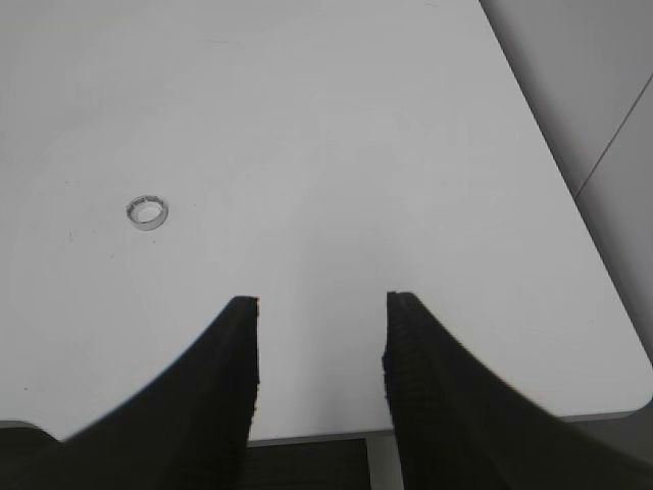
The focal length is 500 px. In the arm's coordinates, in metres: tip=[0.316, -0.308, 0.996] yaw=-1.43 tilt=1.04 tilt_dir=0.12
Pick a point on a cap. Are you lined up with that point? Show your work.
Cap: pixel (148, 213)
Spot straight below the gripper: (302, 484)
Error right in the picture ≈ -0.133 m
Error up in the picture ≈ 0.208 m
Picture right, in the arm's axes = (cos(yaw), sin(yaw)) = (cos(-1.43), sin(-1.43)) = (0.140, -0.990)
Picture up, in the arm's axes = (-sin(yaw), cos(yaw)) = (0.990, 0.140)
Move = error right × picture right + error up × picture up = -0.133 × (0.140, -0.990) + 0.208 × (0.990, 0.140) = (0.187, 0.161) m
Goal = tip + move = (0.316, -0.308) + (0.187, 0.161) = (0.503, -0.147) m
Length of the move = √(0.187² + 0.161²) = 0.247 m
Lined up (within 0.02 m)? 0.247 ≥ 0.02, so no
